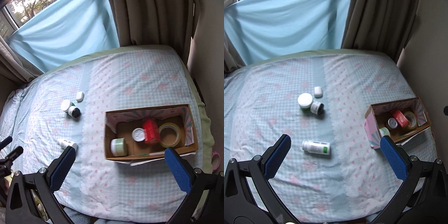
From this vantage point, how far off is the cardboard box at (151, 156)? Answer: about 29.6 cm
camera to the spot at (103, 142) longer than camera to the spot at (40, 127)? Answer: no
What's the camera's distance to the spot at (187, 54)? Answer: about 57.6 cm
Please report the distance between the lens and the spot at (59, 105). Answer: about 62.8 cm
Tell me: the spot at (104, 66) or the spot at (79, 114), which is nearer the camera? Answer: the spot at (79, 114)
